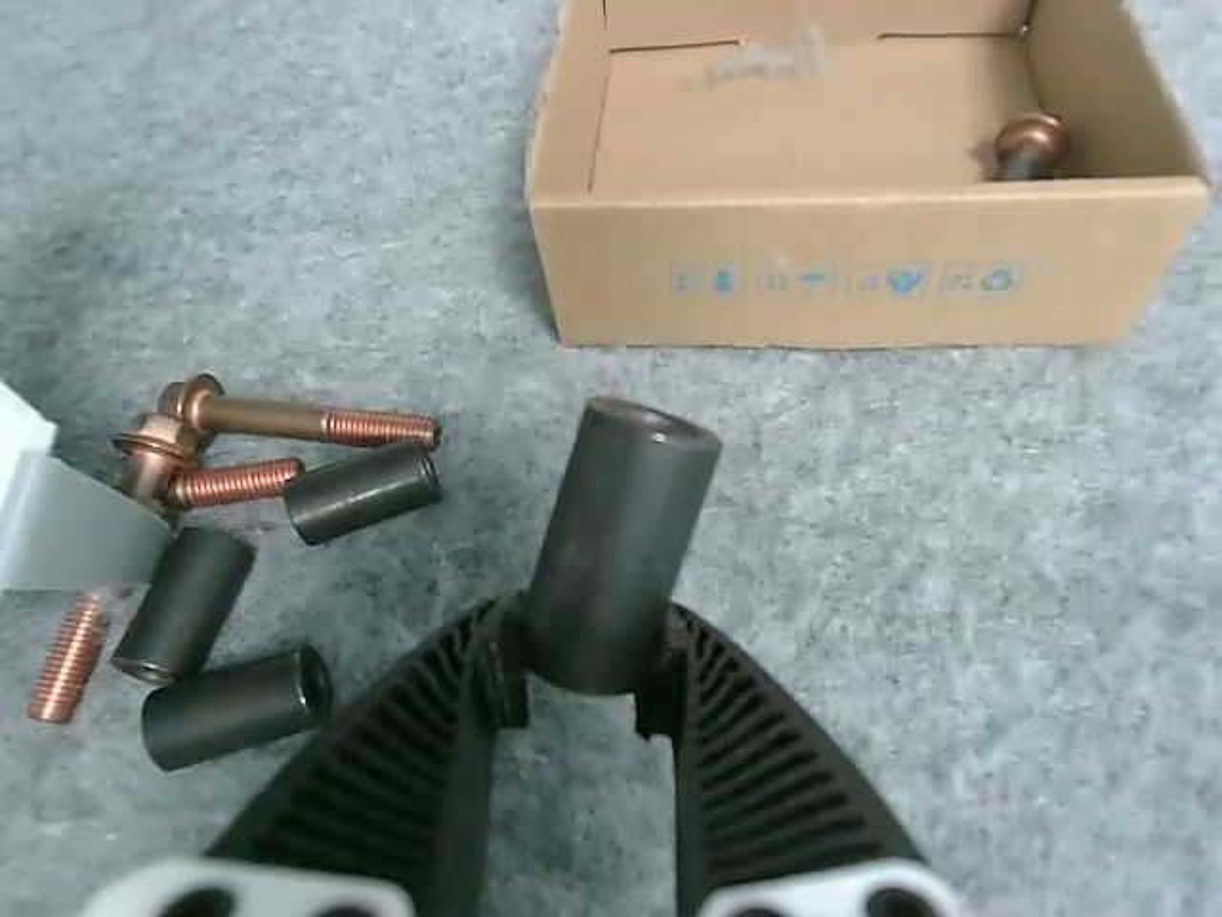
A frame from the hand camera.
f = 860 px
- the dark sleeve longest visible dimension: 3.8 centimetres
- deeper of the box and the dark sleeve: the box
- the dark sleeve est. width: 1.9 centimetres
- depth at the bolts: 22.7 centimetres
